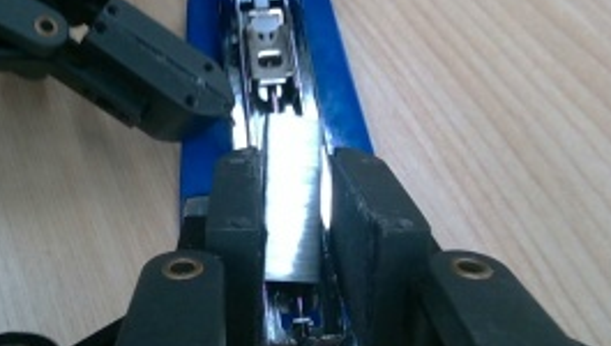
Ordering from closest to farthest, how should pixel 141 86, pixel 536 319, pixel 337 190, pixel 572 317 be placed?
pixel 536 319 < pixel 337 190 < pixel 141 86 < pixel 572 317

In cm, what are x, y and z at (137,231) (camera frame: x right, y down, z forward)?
(-4.9, 1.7, 14.3)

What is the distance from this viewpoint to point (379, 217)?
76mm

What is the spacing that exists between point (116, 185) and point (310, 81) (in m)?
0.067

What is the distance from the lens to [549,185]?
156 millimetres

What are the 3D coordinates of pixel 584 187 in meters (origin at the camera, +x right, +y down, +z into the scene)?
(0.082, 0.004, 0.156)

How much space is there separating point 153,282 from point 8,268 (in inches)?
3.83

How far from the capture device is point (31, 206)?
0.144m

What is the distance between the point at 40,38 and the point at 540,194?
0.462ft

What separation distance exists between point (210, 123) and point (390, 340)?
0.075 meters

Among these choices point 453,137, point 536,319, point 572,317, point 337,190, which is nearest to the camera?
point 536,319

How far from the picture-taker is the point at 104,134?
15.5 centimetres

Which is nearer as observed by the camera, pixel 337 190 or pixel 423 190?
pixel 337 190

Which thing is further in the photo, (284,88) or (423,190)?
(423,190)

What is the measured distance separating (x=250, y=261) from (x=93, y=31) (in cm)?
7.0

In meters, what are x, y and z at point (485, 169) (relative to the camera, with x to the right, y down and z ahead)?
(0.054, -0.001, 0.157)

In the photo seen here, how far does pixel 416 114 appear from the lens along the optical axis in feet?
0.539

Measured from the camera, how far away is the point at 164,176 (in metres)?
0.150

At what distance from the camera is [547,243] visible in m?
0.148

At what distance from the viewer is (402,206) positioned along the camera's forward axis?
0.262 feet

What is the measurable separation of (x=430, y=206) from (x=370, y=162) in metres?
0.062

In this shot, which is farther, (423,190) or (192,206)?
(423,190)

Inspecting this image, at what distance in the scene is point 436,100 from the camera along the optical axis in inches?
6.57
